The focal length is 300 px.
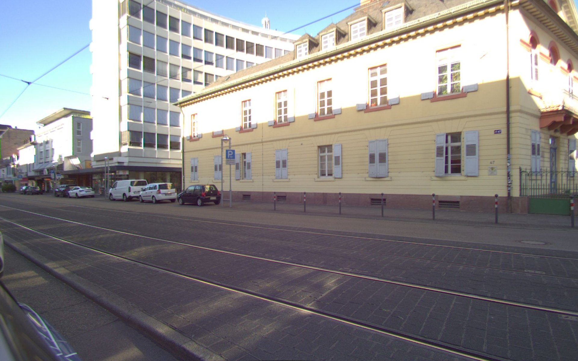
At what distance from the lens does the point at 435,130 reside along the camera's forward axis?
48.3 feet

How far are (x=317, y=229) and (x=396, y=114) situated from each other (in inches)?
384

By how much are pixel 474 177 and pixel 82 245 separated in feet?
49.4

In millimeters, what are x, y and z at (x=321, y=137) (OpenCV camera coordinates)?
(2333, -2593, 18860)

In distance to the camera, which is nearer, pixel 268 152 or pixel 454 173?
pixel 454 173

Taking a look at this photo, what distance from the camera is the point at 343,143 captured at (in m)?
17.9

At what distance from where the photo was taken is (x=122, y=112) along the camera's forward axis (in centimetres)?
3845

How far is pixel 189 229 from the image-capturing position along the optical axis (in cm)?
935

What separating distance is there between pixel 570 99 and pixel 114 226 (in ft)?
64.7

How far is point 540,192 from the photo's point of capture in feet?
40.2

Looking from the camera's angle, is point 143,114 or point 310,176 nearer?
point 310,176

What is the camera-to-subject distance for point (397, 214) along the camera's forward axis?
1344 centimetres

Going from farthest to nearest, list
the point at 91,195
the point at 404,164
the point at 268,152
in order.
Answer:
the point at 91,195
the point at 268,152
the point at 404,164

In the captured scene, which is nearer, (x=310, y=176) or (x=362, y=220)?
(x=362, y=220)

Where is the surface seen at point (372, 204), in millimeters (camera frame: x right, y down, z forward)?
(4933, 1336, 16854)

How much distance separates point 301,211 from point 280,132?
23.5ft

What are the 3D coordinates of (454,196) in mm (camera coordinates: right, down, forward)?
(8013, 769, 14188)

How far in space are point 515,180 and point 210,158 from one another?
21109mm

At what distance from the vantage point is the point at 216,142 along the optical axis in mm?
25641

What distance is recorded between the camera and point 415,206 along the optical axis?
15.3m

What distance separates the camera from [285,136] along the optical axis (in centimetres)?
2069

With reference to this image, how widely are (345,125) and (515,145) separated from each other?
26.7ft

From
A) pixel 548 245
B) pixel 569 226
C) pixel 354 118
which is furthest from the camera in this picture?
pixel 354 118
